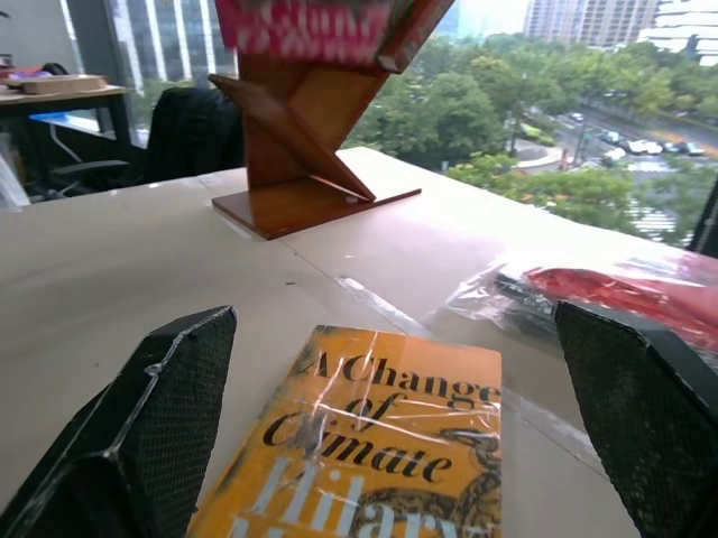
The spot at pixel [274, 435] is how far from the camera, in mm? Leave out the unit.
259
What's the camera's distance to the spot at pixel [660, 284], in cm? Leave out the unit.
34.5
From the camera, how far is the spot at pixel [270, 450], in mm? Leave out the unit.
251
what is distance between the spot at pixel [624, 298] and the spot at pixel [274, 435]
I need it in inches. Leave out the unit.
10.6
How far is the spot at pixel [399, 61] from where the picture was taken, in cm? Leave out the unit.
50.2
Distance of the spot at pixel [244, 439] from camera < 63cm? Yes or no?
yes
